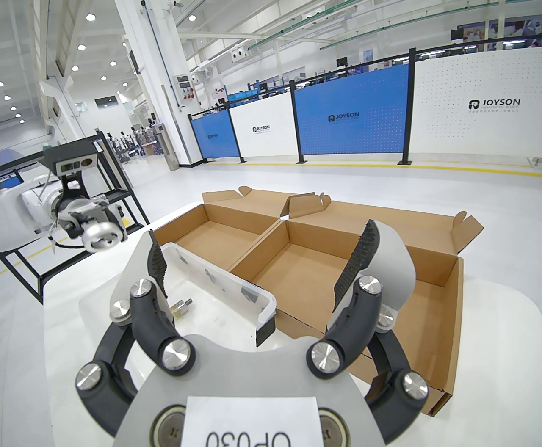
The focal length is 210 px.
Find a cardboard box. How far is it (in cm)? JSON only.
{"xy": [298, 261], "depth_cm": 45.6}
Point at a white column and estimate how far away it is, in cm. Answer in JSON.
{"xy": [157, 76], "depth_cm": 351.8}
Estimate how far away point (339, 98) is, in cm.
248.6
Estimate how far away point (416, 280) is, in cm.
34.6
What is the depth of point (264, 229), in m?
0.560
